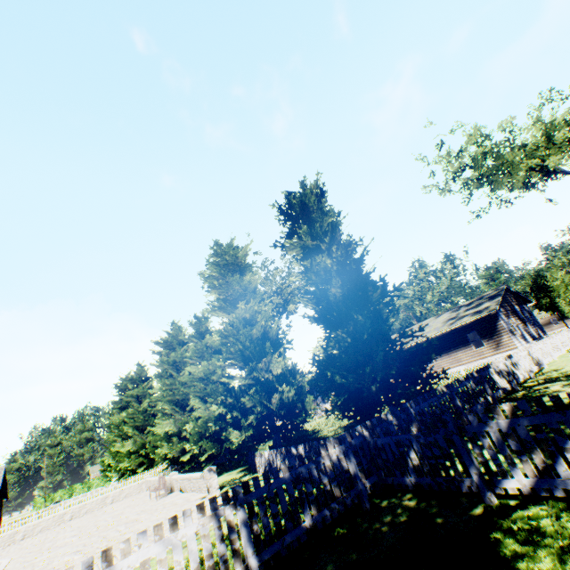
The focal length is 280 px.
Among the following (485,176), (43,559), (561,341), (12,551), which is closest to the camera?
(43,559)

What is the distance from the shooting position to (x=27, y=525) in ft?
62.1

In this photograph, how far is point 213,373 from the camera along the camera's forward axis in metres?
19.7

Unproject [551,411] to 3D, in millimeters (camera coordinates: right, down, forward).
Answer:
(7495, 3541, 8008)

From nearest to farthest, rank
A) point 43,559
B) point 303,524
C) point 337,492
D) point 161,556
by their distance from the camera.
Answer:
point 161,556 → point 303,524 → point 337,492 → point 43,559

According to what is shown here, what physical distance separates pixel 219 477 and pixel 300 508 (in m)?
11.9

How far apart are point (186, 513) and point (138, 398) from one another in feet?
105

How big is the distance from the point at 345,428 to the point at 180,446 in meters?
11.9

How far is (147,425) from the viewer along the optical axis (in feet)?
98.2

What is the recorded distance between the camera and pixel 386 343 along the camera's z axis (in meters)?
10.5

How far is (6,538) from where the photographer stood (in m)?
18.3

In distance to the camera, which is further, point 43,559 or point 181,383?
point 181,383

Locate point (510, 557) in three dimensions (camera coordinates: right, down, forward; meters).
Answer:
(2.63, 3.17, 3.31)

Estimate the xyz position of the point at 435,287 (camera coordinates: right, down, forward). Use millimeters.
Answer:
(28928, 429, 54938)

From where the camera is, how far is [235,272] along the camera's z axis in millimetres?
18422

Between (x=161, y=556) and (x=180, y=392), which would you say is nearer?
(x=161, y=556)

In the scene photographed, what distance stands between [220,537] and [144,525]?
9.82m

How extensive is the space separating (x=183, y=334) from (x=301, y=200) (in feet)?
57.5

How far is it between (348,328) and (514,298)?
28023 mm

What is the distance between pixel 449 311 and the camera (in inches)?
1240

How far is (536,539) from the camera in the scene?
136 inches

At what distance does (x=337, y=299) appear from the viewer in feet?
38.2
